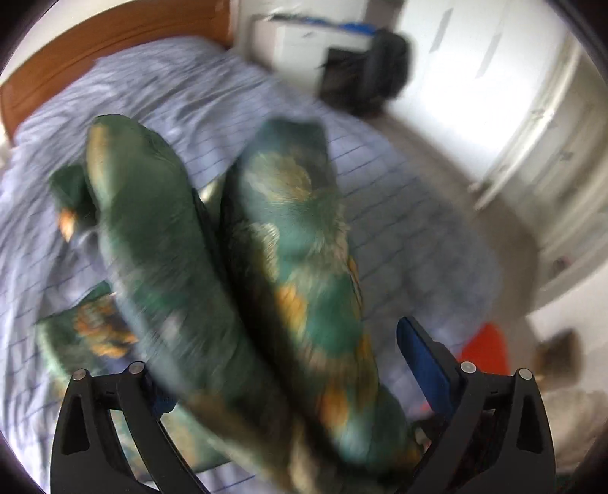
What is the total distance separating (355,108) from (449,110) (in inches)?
32.27

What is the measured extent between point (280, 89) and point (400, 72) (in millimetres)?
1484

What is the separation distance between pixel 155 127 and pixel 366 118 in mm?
1824

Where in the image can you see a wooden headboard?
[95,49]

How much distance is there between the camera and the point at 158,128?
1.674 feet

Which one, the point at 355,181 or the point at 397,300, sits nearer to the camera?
the point at 397,300

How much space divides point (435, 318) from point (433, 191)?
303 mm

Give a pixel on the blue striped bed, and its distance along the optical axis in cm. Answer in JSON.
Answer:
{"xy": [182, 95], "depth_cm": 63.5}

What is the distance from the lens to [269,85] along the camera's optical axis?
721 millimetres

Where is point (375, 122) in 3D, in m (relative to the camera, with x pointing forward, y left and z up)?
(1.779, -0.653, 1.136)

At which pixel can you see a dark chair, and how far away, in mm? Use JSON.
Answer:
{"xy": [364, 64], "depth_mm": 1344}

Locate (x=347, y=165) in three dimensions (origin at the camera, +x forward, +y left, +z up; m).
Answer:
(0.480, -0.098, 0.186)

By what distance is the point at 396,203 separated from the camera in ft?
1.441

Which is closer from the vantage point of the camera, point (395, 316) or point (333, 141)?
point (395, 316)

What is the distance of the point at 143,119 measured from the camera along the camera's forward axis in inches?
21.11

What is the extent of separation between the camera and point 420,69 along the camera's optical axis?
1.366 meters

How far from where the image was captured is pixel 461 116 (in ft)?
4.383

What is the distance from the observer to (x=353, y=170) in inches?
18.69

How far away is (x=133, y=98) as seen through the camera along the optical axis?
2.088 feet

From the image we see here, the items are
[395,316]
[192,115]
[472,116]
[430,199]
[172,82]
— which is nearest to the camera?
[395,316]
